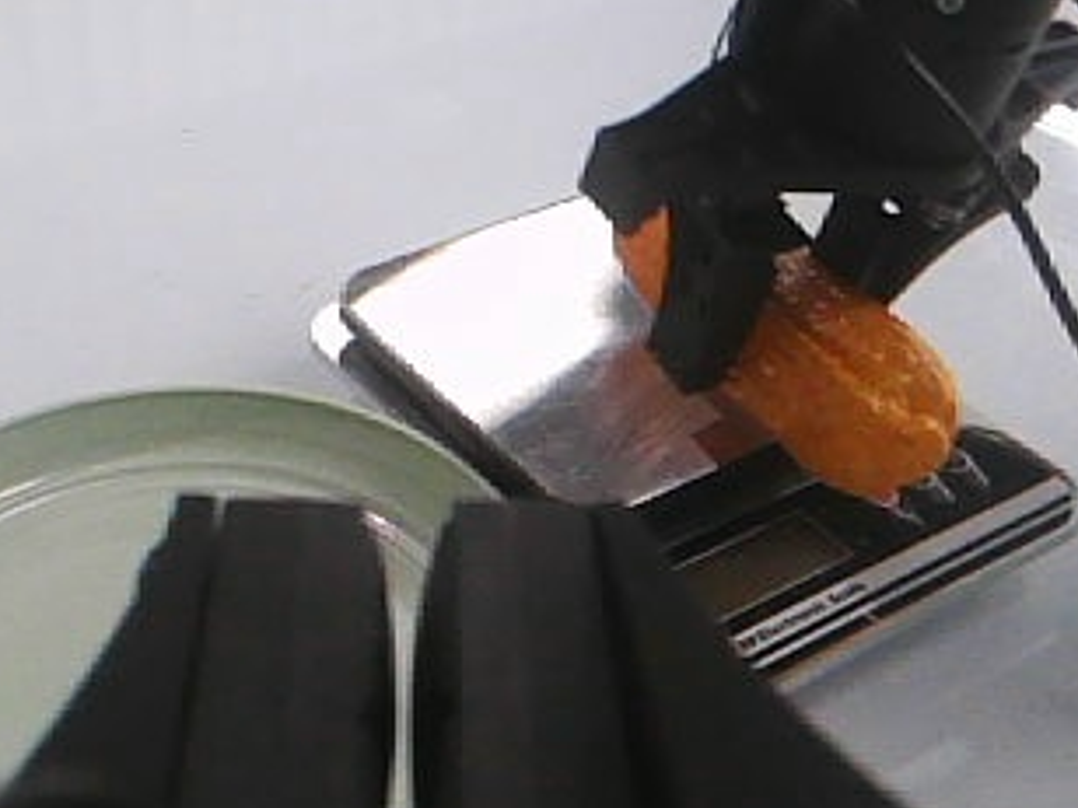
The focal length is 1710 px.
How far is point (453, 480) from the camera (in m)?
0.475
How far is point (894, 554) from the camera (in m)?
0.456
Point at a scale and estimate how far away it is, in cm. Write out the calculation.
Pixel: (502, 330)
Endpoints: (372, 266), (947, 587)
Size in pixels = √((947 − 372)² + (587 − 266)²) = 659 px
Actual size ≈ 19.9 cm
Depth = focal length × actual size / size in pixels = 1710 × 19.9 / 659 = 51.6 cm
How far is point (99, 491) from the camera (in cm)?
49.7
